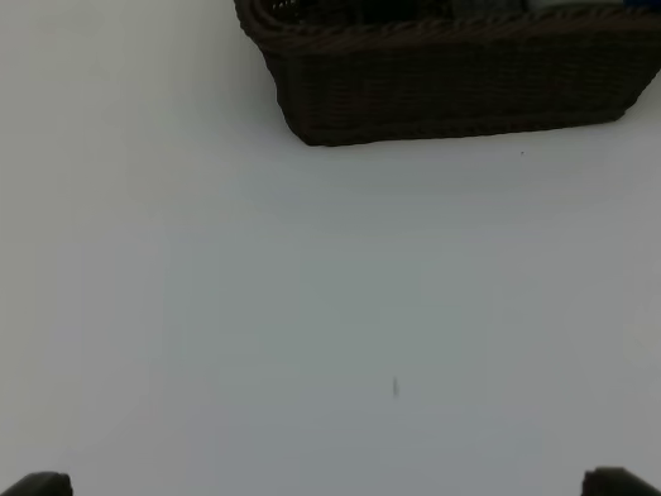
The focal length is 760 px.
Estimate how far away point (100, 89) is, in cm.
55.6
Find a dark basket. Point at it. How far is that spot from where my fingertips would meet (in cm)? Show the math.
Where the fingertips would meet: pixel (327, 495), depth: about 12.4 cm
Dark basket: pixel (451, 90), depth: about 48.2 cm
Ahead = object depth - fingertip depth = 48.2 - 12.4 = 35.8 cm
Right of the fingertips: about 8.8 cm
Down from the fingertips: about -16.6 cm
Total distance = sqrt(ahead^2 + right^2 + down^2) = sqrt(35.8^2 + 8.8^2 + (-16.6)^2) = 40.4 cm
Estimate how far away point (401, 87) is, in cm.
47.5
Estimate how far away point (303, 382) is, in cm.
42.3
